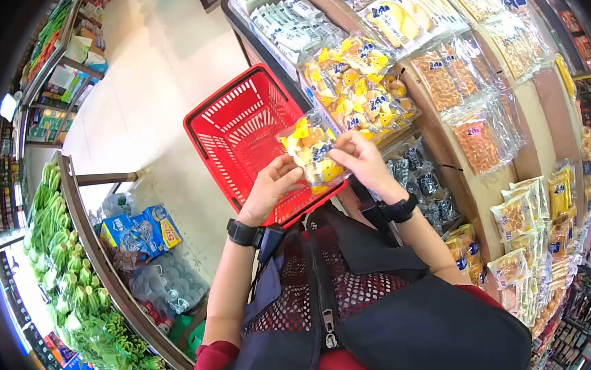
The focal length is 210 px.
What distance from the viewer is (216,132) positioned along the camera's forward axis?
2.551 ft

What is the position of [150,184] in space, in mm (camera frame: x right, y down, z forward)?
(-1190, -19, 1436)

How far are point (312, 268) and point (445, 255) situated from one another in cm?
23.2

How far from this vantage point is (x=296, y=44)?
0.458m

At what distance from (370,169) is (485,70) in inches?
16.90

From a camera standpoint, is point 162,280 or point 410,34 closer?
point 410,34

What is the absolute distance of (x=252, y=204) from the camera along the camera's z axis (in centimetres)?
33.3

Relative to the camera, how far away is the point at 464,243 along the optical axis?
1.458ft

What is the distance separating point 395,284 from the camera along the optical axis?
0.588 ft

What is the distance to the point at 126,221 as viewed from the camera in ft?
3.156

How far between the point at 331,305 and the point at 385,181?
8.45 inches

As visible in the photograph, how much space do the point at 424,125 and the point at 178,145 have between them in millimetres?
1497

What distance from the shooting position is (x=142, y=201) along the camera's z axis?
1.469 m

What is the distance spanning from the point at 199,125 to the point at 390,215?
648mm

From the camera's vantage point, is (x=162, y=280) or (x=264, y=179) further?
(x=162, y=280)

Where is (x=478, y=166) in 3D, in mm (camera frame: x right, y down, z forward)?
(418, -50, 353)

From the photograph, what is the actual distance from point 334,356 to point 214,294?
0.259 meters

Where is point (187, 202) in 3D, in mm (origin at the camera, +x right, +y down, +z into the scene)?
(-795, 117, 1415)

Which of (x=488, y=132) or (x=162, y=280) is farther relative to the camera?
(x=162, y=280)

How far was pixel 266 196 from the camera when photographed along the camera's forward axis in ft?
1.085

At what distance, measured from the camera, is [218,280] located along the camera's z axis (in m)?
0.321
